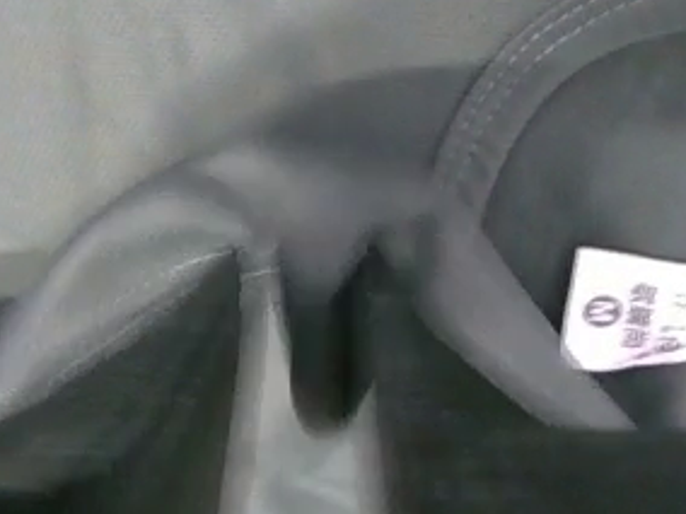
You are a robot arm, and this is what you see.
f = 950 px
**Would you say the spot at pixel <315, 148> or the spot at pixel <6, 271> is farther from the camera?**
spot at pixel <6, 271>

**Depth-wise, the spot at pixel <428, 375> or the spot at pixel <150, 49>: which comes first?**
spot at pixel <428, 375>

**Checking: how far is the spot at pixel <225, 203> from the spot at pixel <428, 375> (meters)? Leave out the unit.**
0.087

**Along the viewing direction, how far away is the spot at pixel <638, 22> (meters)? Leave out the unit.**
0.157

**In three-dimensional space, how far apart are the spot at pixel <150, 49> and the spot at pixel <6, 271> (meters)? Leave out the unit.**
0.070

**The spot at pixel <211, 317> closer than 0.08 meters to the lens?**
Nope.

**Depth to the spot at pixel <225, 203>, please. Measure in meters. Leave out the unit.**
0.173

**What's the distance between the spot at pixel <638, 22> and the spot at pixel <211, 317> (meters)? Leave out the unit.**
0.091

